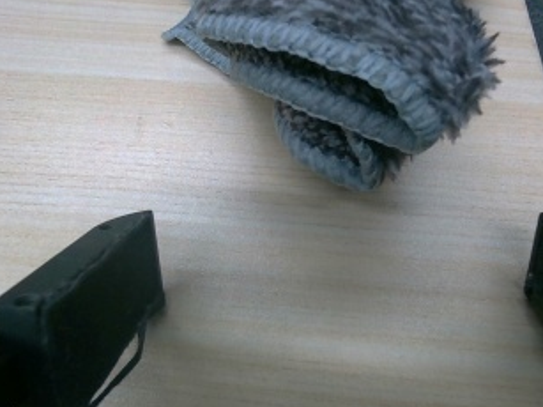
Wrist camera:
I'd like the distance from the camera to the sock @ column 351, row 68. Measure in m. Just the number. 0.064
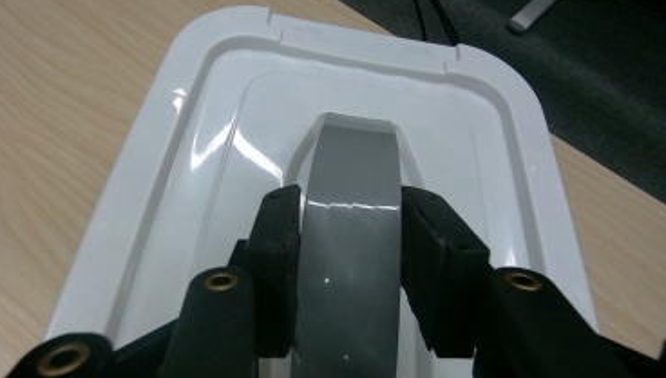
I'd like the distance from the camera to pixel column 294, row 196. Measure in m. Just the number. 0.100
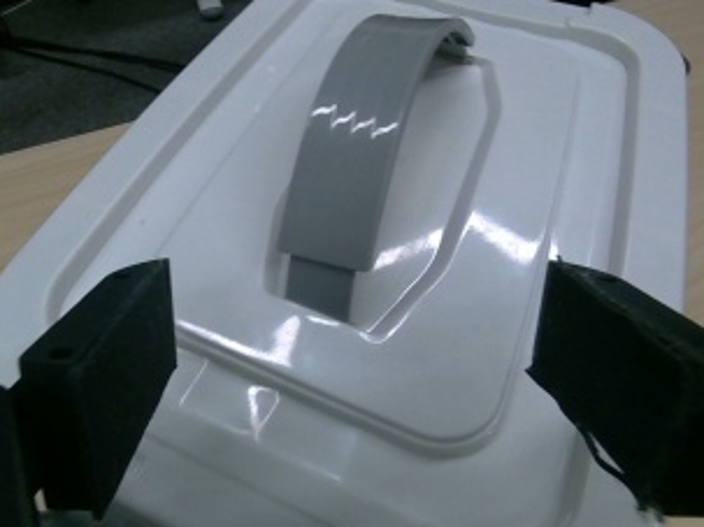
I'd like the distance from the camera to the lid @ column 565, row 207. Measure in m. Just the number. 0.160
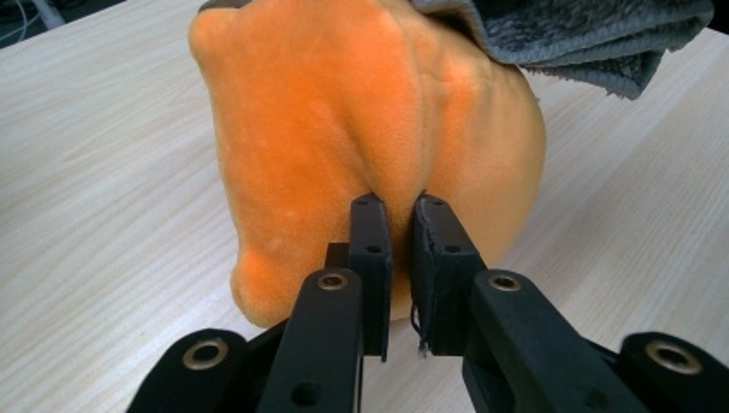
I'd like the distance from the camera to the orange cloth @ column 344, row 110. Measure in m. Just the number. 0.097
